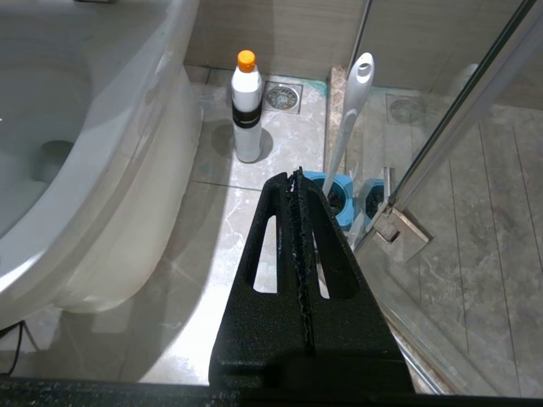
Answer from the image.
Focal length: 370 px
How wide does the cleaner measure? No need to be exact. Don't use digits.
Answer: Five centimetres.
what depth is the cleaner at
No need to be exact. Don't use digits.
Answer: Sixty-five centimetres.
